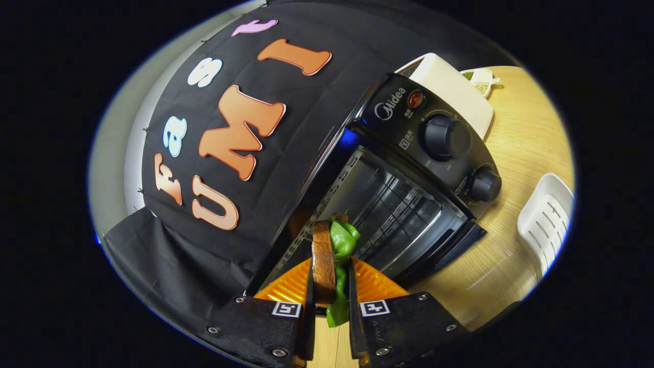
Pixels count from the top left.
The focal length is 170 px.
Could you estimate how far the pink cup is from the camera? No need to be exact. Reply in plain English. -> I don't see any pink cup in this image.
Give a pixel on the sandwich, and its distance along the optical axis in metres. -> [330, 255], 0.11 m
